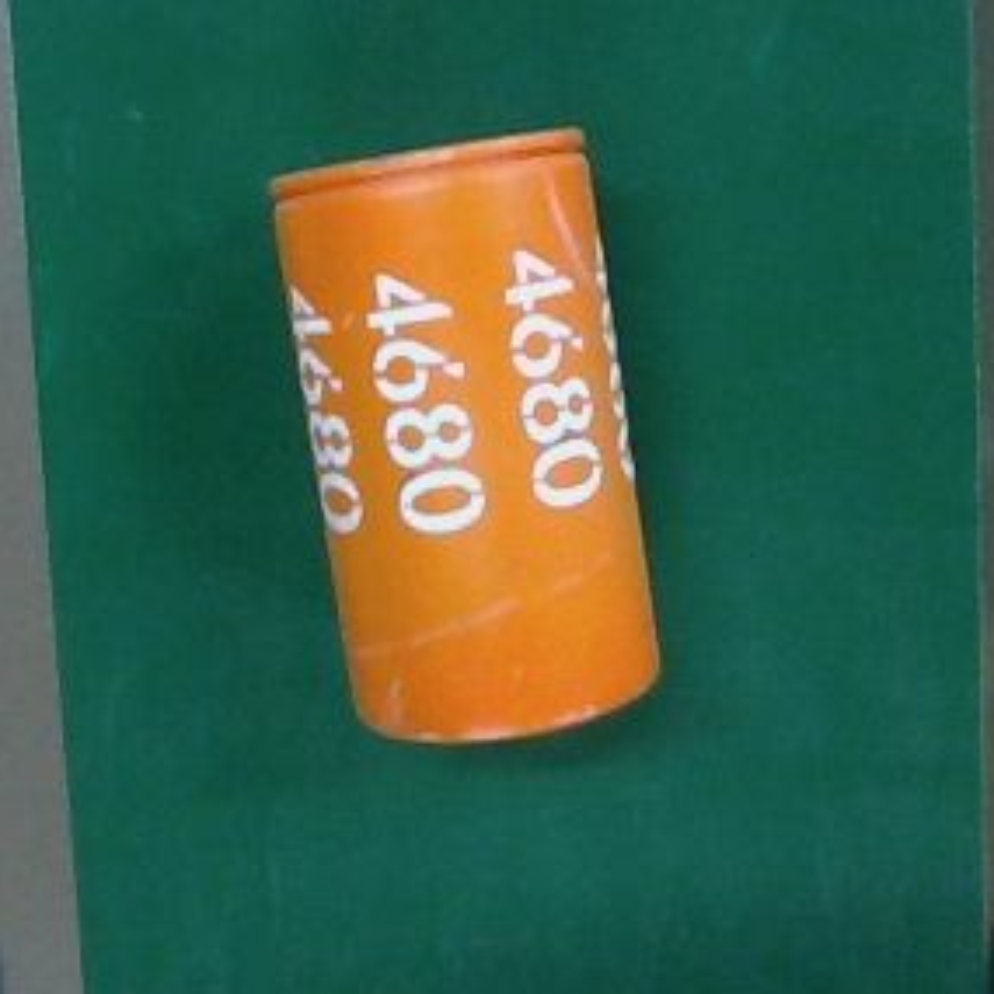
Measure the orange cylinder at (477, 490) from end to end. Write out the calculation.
Actual size ~ 8.3 cm
Opposite edges: (425, 153), (515, 735)
Size in the image = sqrt((515 - 425)**2 + (735 - 153)**2) = 589 px
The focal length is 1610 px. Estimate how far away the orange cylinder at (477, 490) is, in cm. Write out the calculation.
Depth = focal length * actual size / size in the image = 1610 * 8.3 / 589 = 22.7 cm
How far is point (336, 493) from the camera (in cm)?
22.7
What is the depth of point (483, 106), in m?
0.25
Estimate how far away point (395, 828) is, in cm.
26.0
